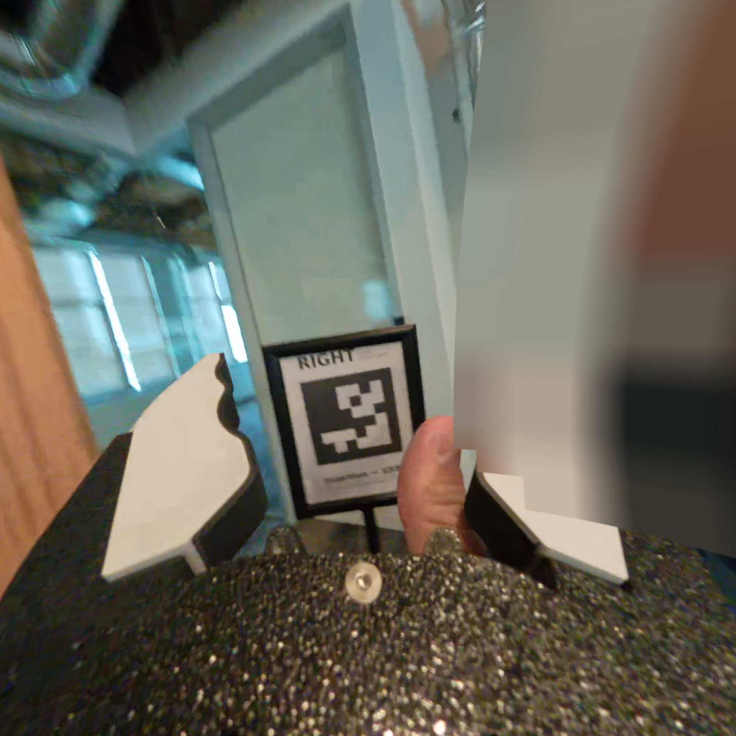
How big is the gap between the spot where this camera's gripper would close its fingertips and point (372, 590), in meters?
0.104

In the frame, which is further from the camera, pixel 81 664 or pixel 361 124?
pixel 361 124

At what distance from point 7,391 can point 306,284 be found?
1.438 meters

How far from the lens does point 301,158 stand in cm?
151.2

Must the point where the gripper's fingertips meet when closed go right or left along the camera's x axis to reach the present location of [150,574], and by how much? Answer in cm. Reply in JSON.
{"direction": "left", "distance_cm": 3.7}

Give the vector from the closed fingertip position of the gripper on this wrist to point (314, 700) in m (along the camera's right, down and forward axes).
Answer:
(-0.006, 0.051, -0.105)

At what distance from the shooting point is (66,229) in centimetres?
319.7

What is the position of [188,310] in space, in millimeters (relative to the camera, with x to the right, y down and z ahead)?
(-2829, -907, 4854)

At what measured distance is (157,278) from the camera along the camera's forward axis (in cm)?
472.8

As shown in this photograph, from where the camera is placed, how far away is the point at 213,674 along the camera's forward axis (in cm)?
4.0

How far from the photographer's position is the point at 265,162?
1.604m

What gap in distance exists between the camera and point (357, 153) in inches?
54.99

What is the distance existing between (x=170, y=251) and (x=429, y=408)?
4556mm

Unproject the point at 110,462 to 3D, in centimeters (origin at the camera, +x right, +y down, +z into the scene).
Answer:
(-6.1, 2.2, 7.3)

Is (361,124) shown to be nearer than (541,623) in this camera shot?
No

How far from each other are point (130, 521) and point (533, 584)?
0.074 metres

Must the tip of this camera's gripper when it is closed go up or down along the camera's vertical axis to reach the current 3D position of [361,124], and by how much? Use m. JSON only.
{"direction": "up", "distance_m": 1.060}

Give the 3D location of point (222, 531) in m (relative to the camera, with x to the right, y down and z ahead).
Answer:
(-0.030, 0.034, 0.064)

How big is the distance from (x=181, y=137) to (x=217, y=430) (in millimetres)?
2352

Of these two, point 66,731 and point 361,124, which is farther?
point 361,124

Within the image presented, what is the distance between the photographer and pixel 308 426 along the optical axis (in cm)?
51.8

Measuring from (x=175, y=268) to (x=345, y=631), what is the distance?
18.574ft

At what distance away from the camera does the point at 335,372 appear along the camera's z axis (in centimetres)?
50.4

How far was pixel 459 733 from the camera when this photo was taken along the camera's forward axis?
1.42 inches
